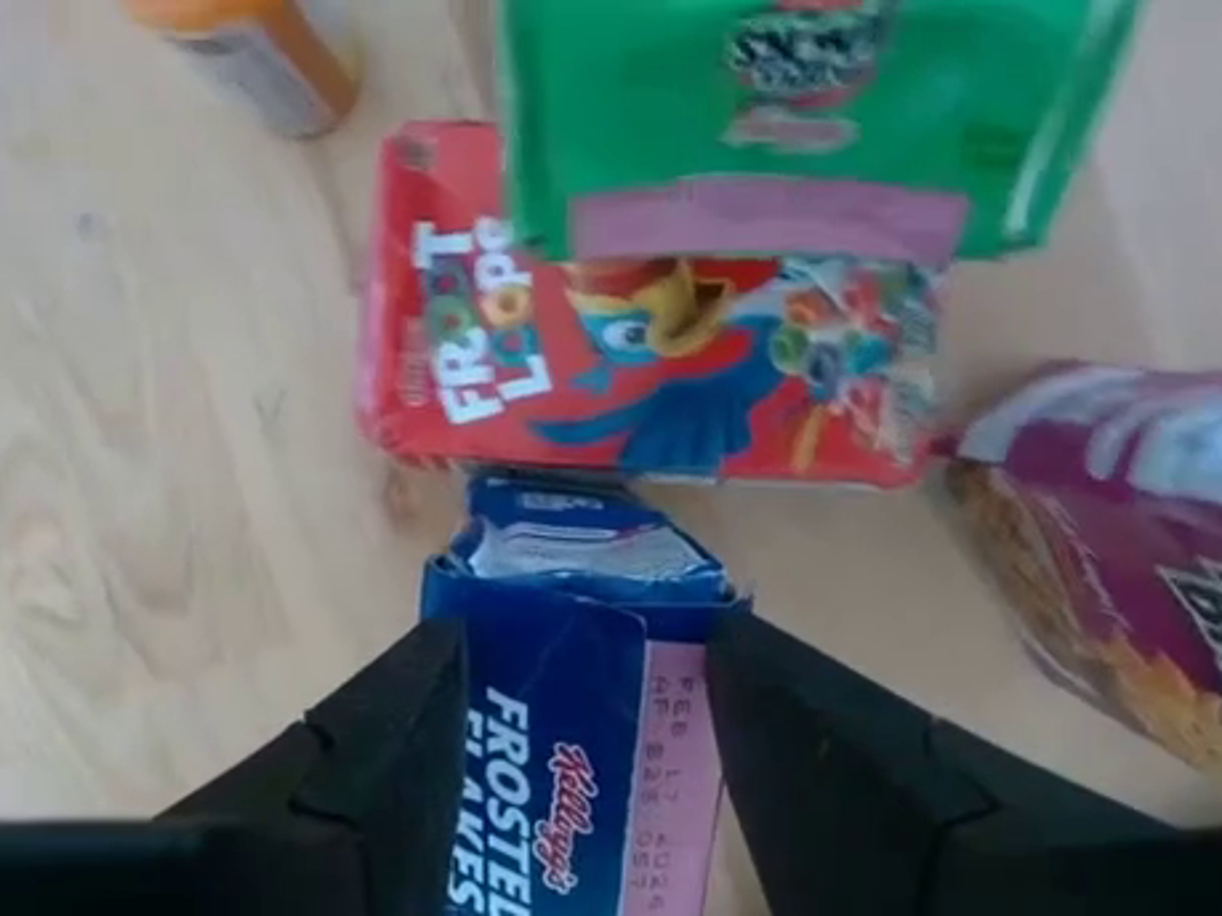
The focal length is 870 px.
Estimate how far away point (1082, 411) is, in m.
0.168
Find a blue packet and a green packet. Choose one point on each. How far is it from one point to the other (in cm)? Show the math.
Blue packet: at (587, 595), depth ≈ 10.6 cm
Green packet: at (863, 129), depth ≈ 10.8 cm
Gap across the image ≈ 6.8 cm
Depth gap = 10.8 - 10.6 = 0.2 cm
Straight-line distance = √(gap across the image² + depth gap²) = √(6.8² + 0.2²) = 6.8 cm
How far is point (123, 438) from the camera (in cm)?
23.2
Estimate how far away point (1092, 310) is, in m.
0.214
